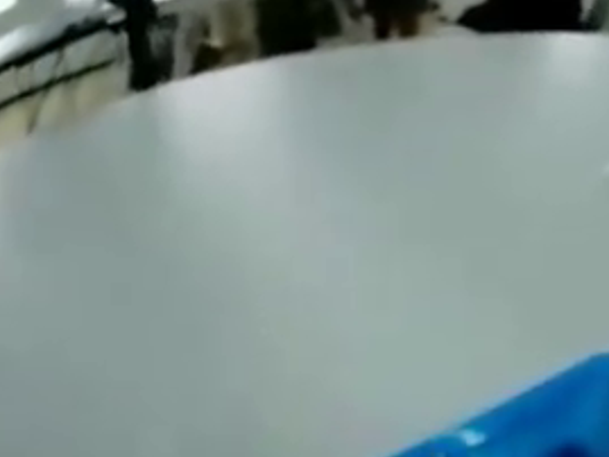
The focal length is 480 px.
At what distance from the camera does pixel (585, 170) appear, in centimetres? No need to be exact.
about 35 cm

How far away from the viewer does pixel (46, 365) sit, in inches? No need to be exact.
about 10 in

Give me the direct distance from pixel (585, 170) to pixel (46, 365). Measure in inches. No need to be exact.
about 16 in

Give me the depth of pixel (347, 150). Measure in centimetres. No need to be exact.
about 40 cm

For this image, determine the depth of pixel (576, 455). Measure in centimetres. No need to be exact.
about 15 cm

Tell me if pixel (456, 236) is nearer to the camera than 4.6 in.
no

